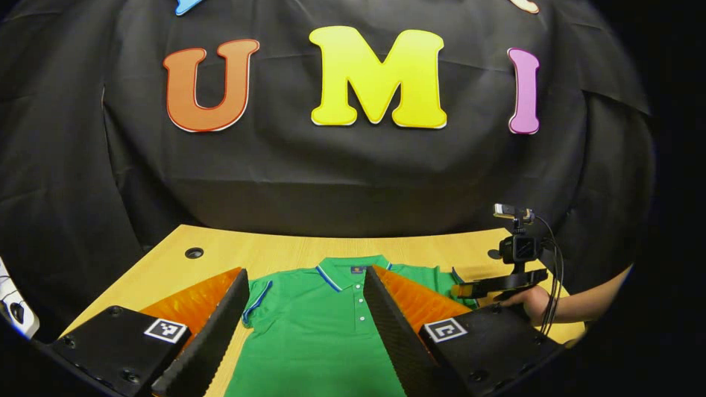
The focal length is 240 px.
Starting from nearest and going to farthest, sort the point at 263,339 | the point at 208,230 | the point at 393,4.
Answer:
the point at 263,339 → the point at 393,4 → the point at 208,230

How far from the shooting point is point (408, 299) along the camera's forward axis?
11.5 centimetres

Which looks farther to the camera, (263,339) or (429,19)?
(429,19)

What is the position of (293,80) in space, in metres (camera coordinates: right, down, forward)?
(-0.135, -0.321, 0.496)

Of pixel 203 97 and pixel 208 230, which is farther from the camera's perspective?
pixel 208 230

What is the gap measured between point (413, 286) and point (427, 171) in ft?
1.645

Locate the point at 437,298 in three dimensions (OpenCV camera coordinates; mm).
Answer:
(47, 61, 113)

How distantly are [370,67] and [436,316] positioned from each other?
57.7cm

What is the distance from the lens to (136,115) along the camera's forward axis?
446 millimetres

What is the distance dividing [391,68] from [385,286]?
1.827 feet

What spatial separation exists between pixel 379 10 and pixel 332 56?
0.211 meters

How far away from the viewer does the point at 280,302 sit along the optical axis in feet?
1.348

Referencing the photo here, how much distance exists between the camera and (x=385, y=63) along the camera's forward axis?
49.1 centimetres

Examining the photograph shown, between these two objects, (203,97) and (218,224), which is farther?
(218,224)

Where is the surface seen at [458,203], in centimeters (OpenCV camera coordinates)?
(30.4, 2.2, 63.9)

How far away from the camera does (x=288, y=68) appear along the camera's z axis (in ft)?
1.582

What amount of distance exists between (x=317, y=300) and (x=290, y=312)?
6.1 cm

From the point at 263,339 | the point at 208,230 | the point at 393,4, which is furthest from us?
the point at 208,230

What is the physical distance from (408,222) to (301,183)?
0.316m

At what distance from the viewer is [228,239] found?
1.935 feet

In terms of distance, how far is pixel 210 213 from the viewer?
61.1 cm

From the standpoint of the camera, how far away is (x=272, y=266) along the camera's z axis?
20.41 inches

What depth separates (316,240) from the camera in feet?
2.091
